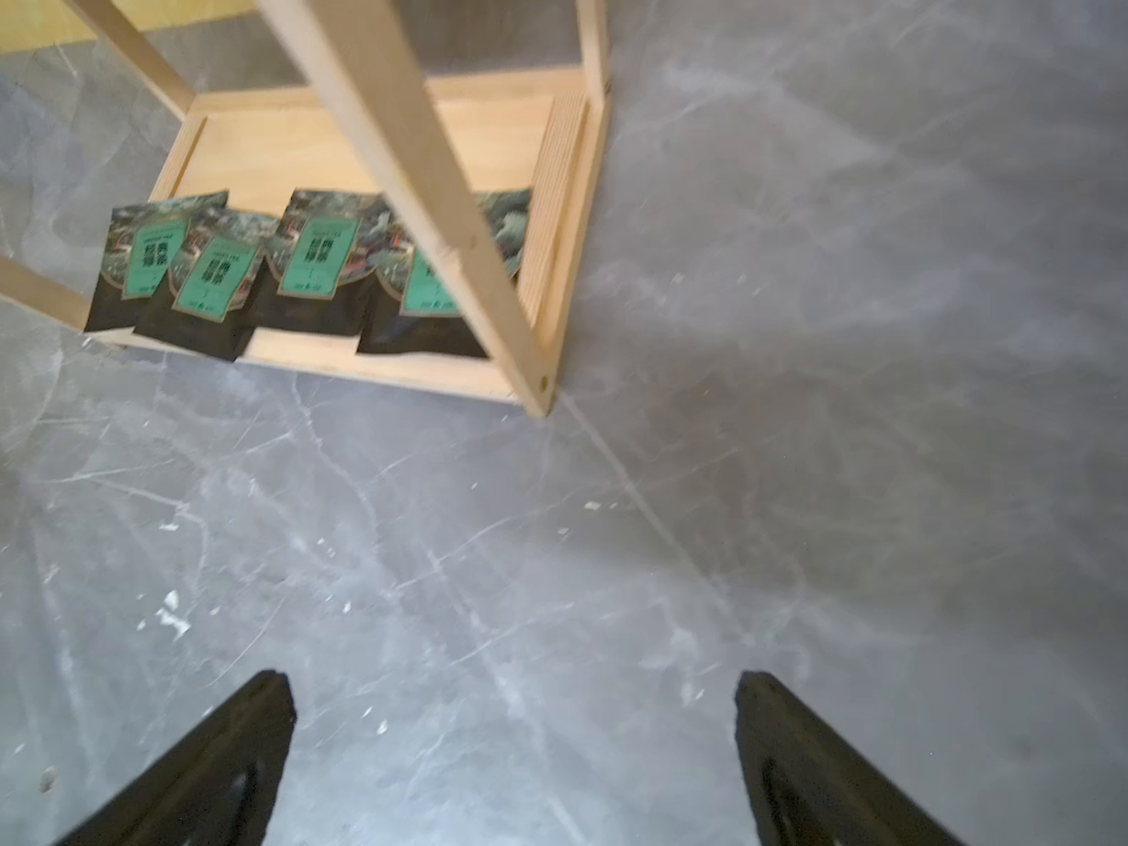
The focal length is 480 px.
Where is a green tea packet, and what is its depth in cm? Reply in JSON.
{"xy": [317, 280], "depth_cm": 26.6}
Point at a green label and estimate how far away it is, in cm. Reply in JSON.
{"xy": [327, 236], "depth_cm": 27.5}
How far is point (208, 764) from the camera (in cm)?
7.3
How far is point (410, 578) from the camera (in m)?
0.23
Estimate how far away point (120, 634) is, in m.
0.26
